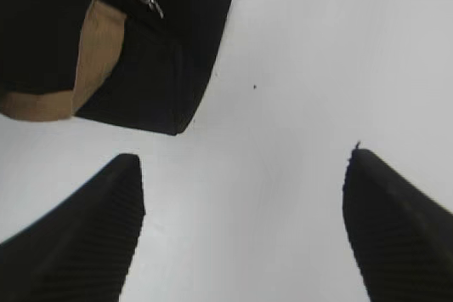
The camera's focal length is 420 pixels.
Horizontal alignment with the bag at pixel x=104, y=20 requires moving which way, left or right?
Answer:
left
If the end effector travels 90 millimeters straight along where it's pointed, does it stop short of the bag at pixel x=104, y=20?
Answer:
yes
